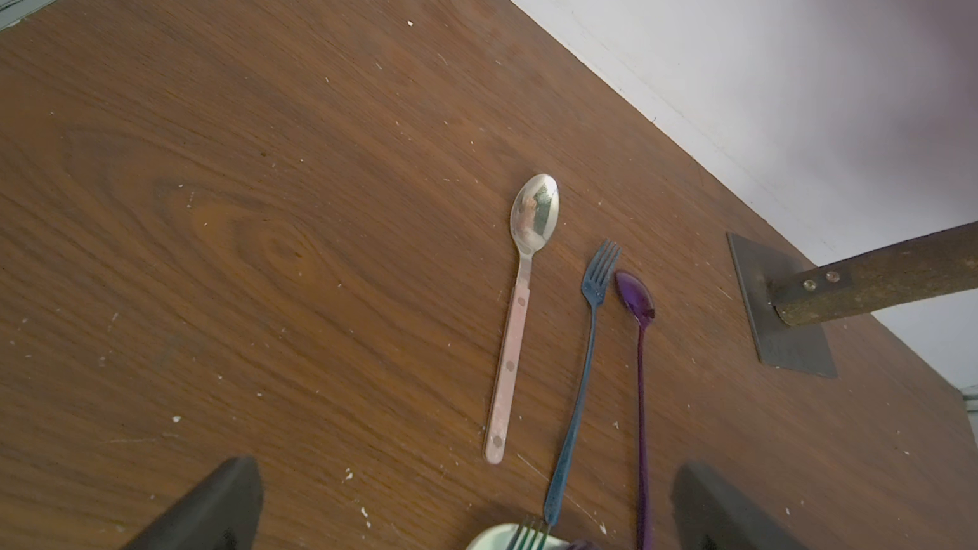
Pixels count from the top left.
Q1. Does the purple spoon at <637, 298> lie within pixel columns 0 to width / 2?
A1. No

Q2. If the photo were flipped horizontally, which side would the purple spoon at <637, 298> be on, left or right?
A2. Left

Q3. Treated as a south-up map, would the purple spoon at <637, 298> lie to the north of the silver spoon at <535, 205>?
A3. Yes

